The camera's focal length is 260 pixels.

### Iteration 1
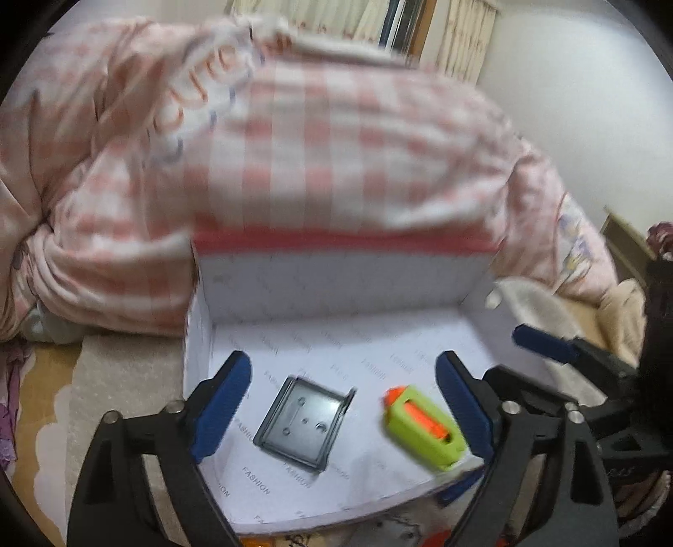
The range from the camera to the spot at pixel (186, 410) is 7 centimeters.

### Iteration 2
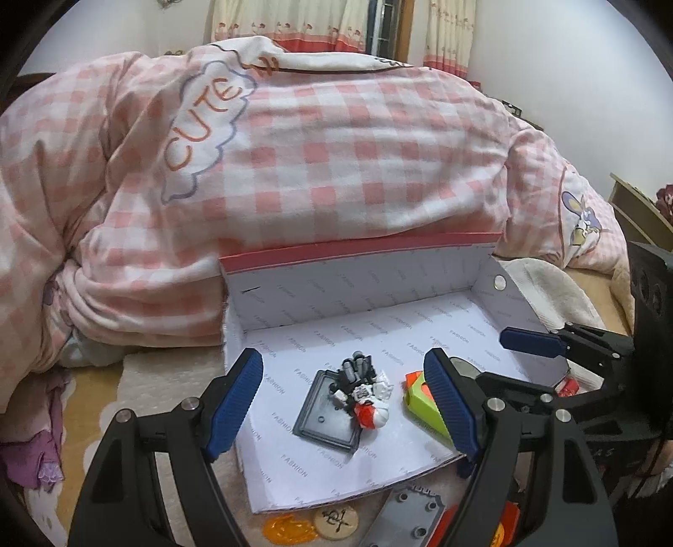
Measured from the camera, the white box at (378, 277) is 23 centimeters away.
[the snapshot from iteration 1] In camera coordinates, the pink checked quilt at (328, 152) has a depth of 15 centimeters.
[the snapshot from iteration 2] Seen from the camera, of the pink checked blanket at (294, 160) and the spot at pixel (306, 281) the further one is the spot at pixel (306, 281).
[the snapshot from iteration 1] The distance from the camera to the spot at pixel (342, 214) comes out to 16 centimeters.
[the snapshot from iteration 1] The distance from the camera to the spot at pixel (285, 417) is 15 centimeters.
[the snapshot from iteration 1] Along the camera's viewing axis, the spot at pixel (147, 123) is 12 centimeters out.
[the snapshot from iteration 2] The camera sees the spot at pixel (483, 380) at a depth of 13 centimeters.
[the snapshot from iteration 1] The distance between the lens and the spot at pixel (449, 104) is 18 centimeters.
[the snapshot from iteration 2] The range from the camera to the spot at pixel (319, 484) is 14 centimeters.
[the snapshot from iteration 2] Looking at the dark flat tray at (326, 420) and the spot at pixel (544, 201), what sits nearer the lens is the dark flat tray at (326, 420).
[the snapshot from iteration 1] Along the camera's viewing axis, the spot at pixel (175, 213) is 13 centimeters out.
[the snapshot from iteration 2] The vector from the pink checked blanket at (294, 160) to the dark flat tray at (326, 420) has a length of 19 centimeters.
